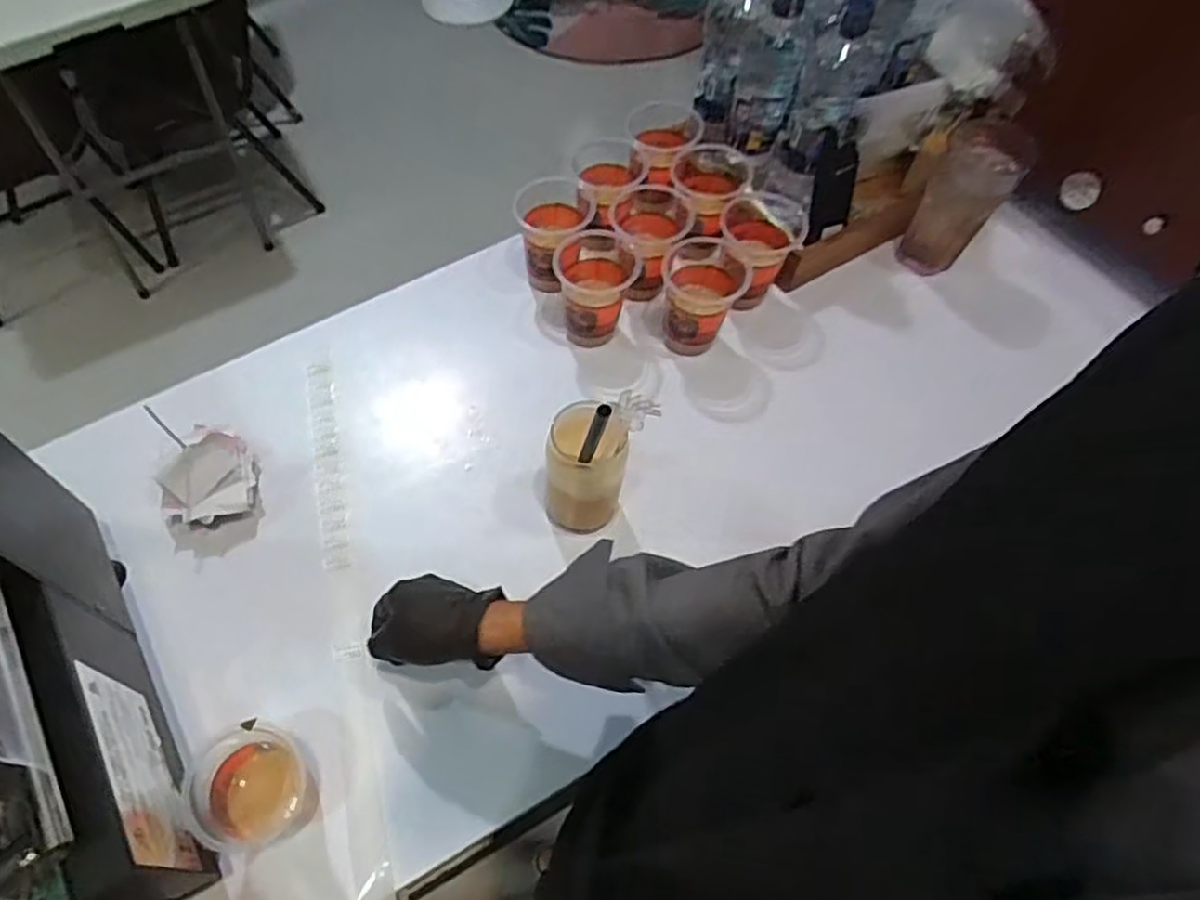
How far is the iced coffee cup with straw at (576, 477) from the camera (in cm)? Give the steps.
Edge pixels: (594, 402), (580, 535)
Real size ≈ 12.3 cm
Size in pixels = sqrt((594 - 580)^2 + (535 - 402)^2) = 134 px
Focal length ≈ 710 px
Depth = focal length * real size / size in pixels = 710 * 12.3 / 134 = 65.2 cm
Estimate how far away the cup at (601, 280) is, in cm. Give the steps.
Edge pixels: (596, 229), (596, 347)
Real size ≈ 13.1 cm
Size in pixels = 347 - 229 = 118 px
Depth = focal length * real size / size in pixels = 710 * 13.1 / 118 = 78.8 cm
